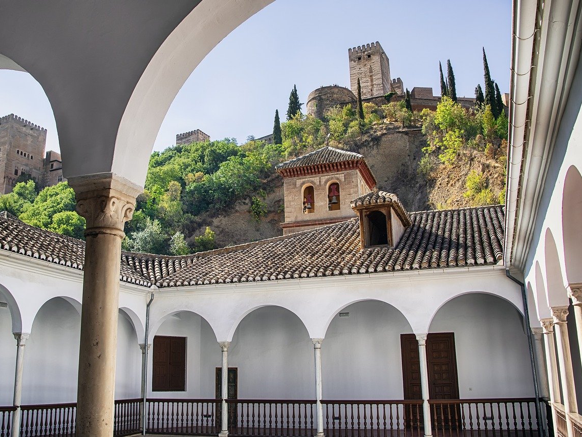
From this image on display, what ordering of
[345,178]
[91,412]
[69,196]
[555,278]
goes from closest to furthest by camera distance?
[91,412], [555,278], [345,178], [69,196]

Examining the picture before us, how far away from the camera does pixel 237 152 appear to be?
59.5 m

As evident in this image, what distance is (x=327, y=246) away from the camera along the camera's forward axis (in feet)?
50.7

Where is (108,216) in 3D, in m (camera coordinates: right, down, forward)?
(-1.27, -0.01, 3.92)

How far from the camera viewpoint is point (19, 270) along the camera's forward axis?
11.0m

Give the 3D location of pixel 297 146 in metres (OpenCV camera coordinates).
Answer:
(0.57, -6.58, 51.50)

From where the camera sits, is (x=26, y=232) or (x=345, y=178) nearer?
(x=26, y=232)

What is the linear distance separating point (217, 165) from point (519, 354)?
47.0 metres

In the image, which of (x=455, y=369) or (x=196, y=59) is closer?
(x=196, y=59)

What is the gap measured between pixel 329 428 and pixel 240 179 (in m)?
36.1

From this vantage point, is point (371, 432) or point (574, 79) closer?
point (574, 79)

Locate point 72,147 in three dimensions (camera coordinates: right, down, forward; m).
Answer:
(-1.55, -0.50, 3.98)

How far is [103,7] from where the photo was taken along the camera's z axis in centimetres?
397

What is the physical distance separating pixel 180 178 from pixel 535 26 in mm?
54175

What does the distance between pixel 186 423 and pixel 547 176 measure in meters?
11.7

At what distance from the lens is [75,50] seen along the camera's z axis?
13.2ft

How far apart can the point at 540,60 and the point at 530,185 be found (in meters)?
3.03

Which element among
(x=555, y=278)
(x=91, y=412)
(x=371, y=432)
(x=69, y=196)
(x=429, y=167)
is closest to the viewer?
(x=91, y=412)

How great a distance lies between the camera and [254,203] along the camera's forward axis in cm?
4698

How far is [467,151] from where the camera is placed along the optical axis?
1627 inches

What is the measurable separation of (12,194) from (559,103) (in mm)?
65429

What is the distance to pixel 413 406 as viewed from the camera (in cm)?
1389

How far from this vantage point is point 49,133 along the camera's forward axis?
7432 cm
